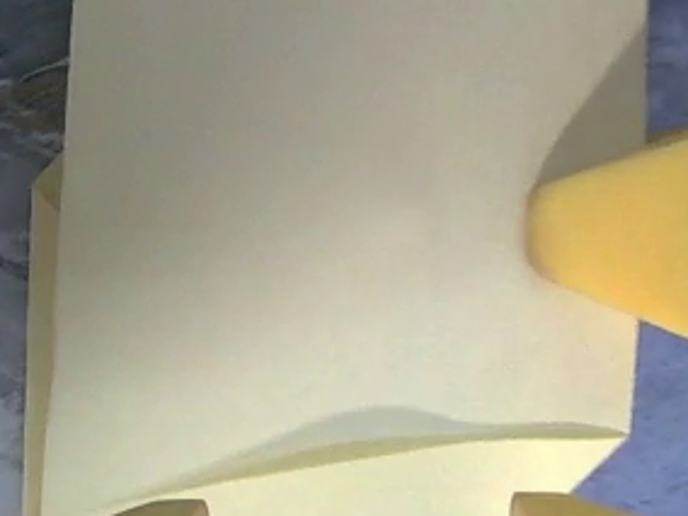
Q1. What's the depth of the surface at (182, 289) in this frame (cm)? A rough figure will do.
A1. 14 centimeters

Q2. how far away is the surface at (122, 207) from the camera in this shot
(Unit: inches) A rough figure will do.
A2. 5 inches

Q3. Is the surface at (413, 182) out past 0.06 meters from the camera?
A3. Yes

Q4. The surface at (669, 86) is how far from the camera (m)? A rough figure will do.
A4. 0.22 meters

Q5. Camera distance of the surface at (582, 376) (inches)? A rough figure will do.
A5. 7 inches

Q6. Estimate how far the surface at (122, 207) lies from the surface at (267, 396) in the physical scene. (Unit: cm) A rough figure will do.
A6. 4 centimeters

